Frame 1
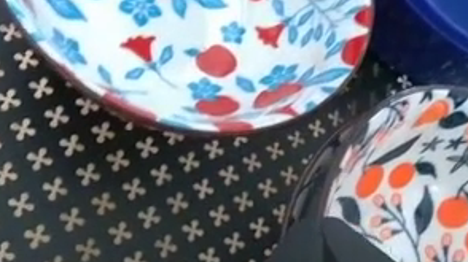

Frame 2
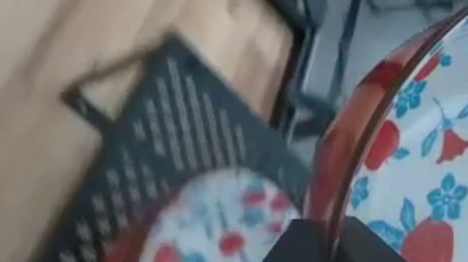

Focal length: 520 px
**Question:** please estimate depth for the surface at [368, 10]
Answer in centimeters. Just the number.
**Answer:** 241.3

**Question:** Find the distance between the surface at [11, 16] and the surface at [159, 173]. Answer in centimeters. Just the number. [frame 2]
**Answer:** 19.1

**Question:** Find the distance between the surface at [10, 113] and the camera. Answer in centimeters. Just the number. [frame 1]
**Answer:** 17.4

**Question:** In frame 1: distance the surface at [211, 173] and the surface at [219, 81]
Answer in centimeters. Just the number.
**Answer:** 3.4

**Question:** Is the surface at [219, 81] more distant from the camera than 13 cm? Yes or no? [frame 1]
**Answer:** yes

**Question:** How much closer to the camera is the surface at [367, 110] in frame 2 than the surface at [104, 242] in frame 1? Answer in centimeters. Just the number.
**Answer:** 6.7

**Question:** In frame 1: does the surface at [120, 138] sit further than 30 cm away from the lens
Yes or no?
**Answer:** no

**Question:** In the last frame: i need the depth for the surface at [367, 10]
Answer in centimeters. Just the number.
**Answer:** 239.9

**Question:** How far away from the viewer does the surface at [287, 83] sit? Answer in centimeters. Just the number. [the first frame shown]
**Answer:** 17.7

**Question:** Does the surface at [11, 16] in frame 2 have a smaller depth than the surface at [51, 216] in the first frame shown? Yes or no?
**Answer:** no

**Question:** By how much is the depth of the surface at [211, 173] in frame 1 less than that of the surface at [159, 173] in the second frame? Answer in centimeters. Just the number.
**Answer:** 10.1

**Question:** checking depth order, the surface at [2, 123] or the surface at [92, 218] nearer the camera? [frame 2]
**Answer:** surface at [92, 218]

